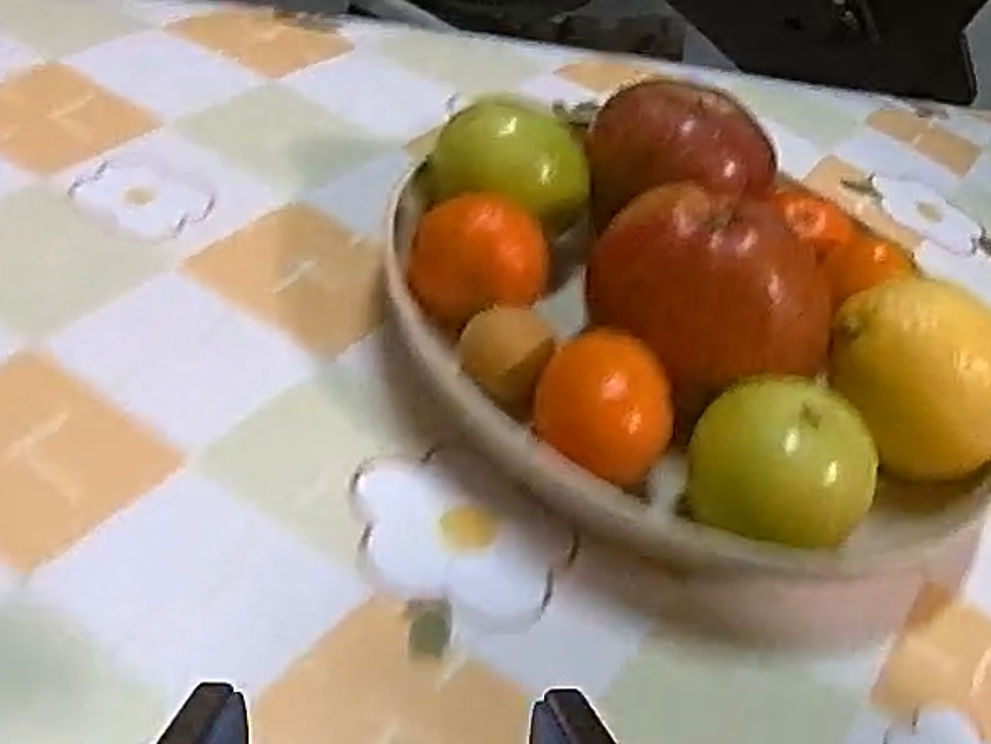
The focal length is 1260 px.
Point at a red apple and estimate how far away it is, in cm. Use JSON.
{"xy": [711, 281], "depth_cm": 31.3}
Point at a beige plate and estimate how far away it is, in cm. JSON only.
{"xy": [655, 531], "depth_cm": 28.5}
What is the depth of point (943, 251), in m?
0.47
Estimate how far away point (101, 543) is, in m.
0.28
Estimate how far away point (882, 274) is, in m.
0.36
